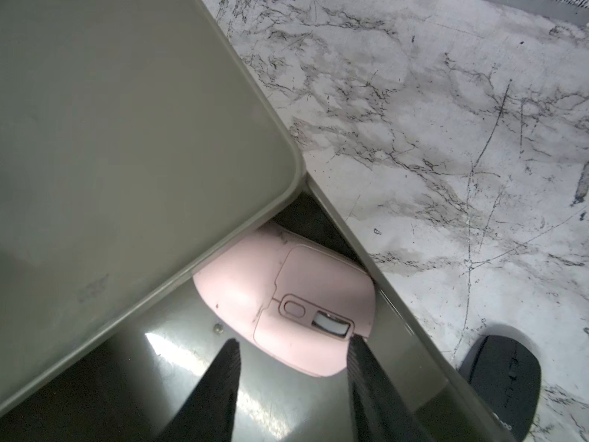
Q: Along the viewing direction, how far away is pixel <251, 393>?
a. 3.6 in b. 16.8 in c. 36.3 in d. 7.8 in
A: d.
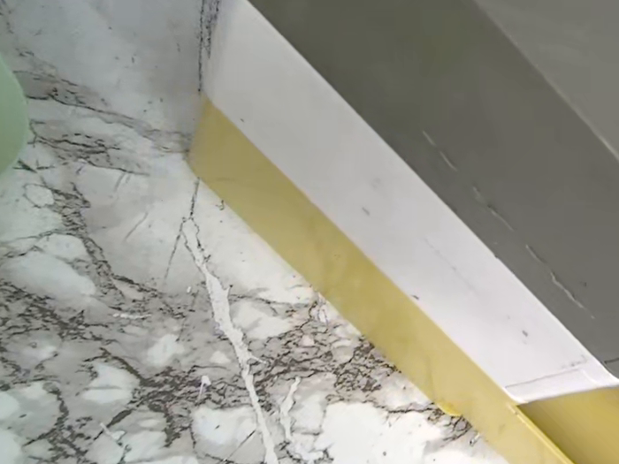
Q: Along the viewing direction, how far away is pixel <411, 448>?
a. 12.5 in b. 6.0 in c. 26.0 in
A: a.
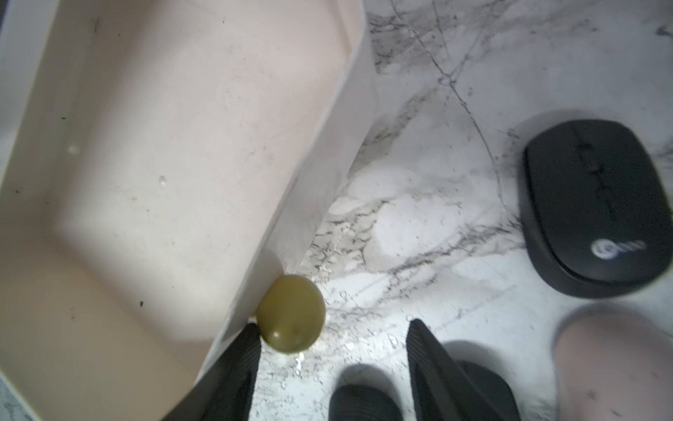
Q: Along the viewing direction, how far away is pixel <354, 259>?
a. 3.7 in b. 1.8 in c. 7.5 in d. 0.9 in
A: c.
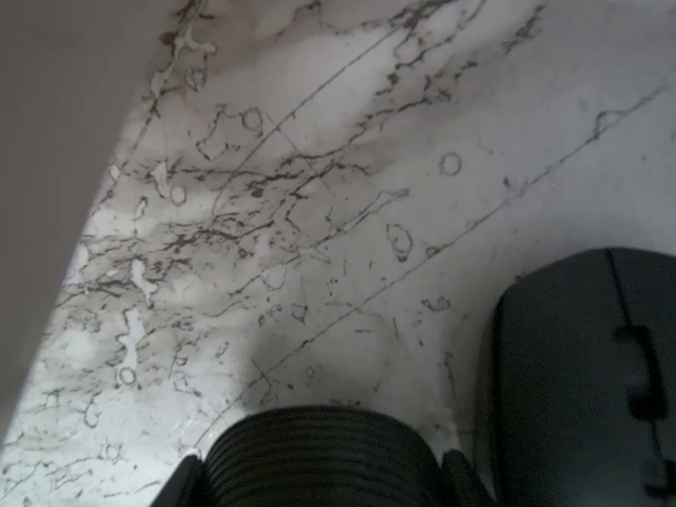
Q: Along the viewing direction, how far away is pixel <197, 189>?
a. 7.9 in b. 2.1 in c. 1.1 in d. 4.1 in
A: d.
